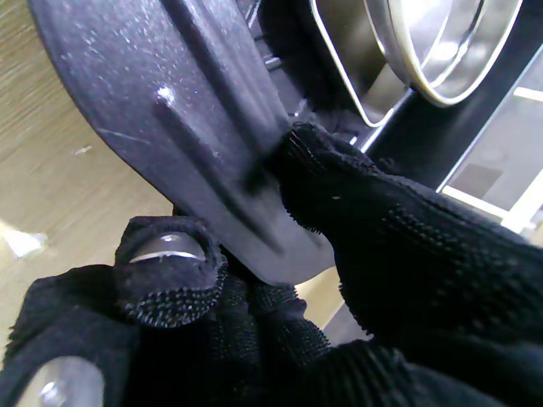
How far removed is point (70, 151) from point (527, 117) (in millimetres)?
722

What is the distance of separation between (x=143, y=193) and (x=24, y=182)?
0.156ft

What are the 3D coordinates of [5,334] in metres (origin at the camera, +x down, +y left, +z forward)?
(0.056, 0.115, 0.123)

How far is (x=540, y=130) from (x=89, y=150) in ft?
2.275

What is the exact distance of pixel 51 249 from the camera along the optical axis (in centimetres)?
12.2

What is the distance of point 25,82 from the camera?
3.66 inches

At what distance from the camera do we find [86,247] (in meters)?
0.134

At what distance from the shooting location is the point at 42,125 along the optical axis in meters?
0.101

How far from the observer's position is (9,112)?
93 millimetres

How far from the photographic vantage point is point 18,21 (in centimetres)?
8.6

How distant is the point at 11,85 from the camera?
9.1cm

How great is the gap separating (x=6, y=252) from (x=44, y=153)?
42 mm

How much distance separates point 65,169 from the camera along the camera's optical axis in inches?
4.46

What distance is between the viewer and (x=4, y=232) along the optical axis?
107 millimetres

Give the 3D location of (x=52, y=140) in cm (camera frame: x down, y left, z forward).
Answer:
(-2.3, 7.9, 10.6)

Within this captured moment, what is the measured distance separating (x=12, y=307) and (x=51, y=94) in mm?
90

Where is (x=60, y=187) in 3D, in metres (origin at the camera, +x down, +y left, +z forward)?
(-0.006, 0.082, 0.114)

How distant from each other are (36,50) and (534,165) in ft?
2.129
